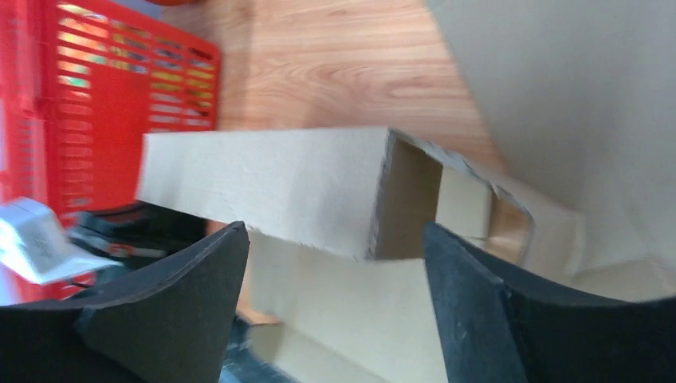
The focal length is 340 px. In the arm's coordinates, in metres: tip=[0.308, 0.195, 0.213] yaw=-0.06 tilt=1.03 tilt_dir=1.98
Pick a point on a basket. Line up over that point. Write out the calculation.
Basket: at (108, 76)
Where the gripper would land: (332, 229)
Error right in the picture ≈ -0.373 m
Error up in the picture ≈ 0.156 m
Picture right, in the arm's axes = (cos(yaw), sin(yaw)) = (cos(-0.06), sin(-0.06)) = (0.998, -0.060)
Picture up, in the arm's axes = (-sin(yaw), cos(yaw)) = (0.060, 0.998)
Move = error right × picture right + error up × picture up = -0.373 × (0.998, -0.060) + 0.156 × (0.060, 0.998) = (-0.363, 0.178) m
Goal = tip + move = (0.308, 0.195) + (-0.363, 0.178) = (-0.055, 0.373) m
Length of the move = √((-0.363)² + 0.178²) = 0.404 m
Lined up already (within 0.02 m)? 0.404 ≥ 0.02, so no
